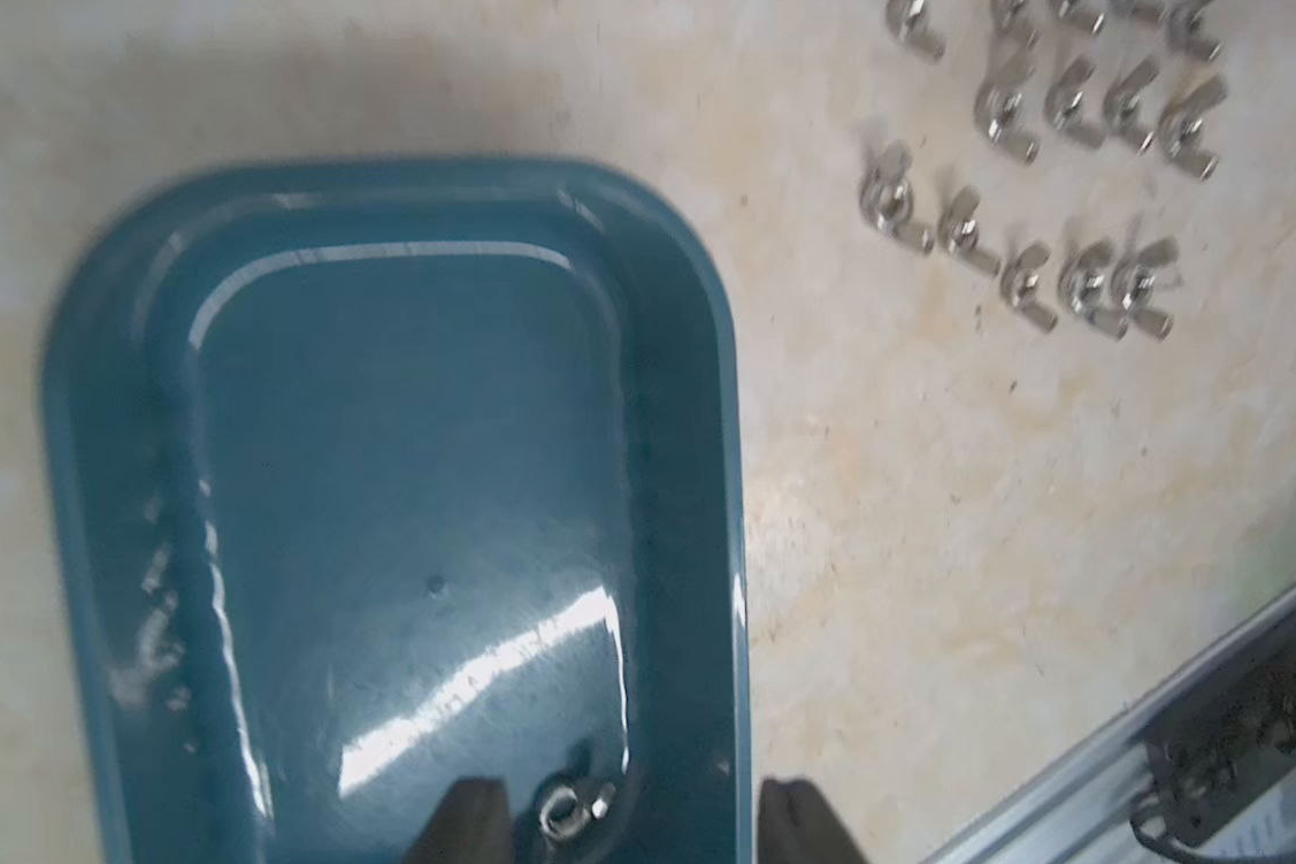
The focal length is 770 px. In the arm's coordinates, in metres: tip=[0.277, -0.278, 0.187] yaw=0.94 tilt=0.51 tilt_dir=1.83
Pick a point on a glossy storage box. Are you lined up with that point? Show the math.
Glossy storage box: at (389, 383)
Where the gripper would land: (436, 482)
Error right in the image ≈ -0.015 m
Error up in the image ≈ 0.030 m
Image right, in the arm's axes = (cos(yaw), sin(yaw)) = (cos(0.94), sin(0.94)) = (0.590, 0.808)
Image up, in the arm's axes = (-sin(yaw), cos(yaw)) = (-0.808, 0.590)
Move = error right × image right + error up × image up = -0.015 × (0.590, 0.808) + 0.030 × (-0.808, 0.590) = (-0.033, 0.006) m
Target = tip + move = (0.277, -0.278) + (-0.033, 0.006) = (0.244, -0.272) m
Distance to move = √((-0.033)² + 0.006²) = 0.034 m
Lined up (within 0.02 m)? 0.034 ≥ 0.02, so no
